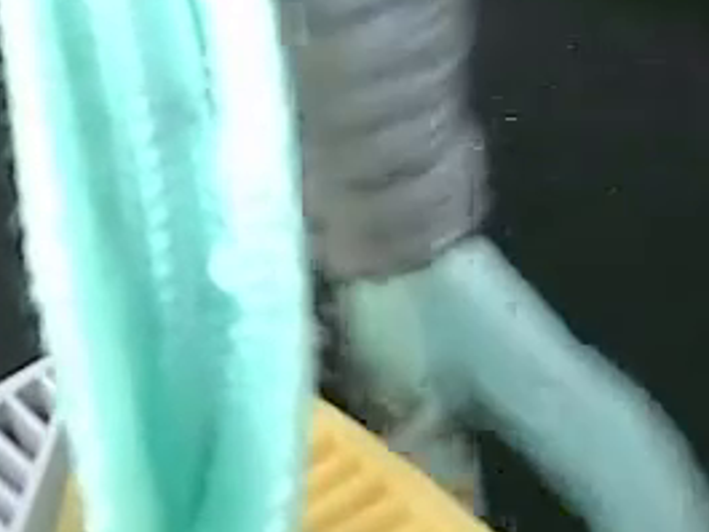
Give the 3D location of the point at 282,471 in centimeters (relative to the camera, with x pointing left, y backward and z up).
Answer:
(0.6, -9.4, -1.6)

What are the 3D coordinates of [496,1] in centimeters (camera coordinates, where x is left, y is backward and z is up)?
(-4.4, -38.6, 8.3)

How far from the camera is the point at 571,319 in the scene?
1.020 ft

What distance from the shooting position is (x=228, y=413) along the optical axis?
0.10 m

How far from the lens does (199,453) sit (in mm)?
95

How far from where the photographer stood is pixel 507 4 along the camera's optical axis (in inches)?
15.15

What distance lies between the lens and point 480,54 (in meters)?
0.37

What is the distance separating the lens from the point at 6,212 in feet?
1.03

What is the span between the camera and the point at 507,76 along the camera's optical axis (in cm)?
36.4

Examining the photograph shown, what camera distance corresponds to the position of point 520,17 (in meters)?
0.38

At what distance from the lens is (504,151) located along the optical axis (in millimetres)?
346
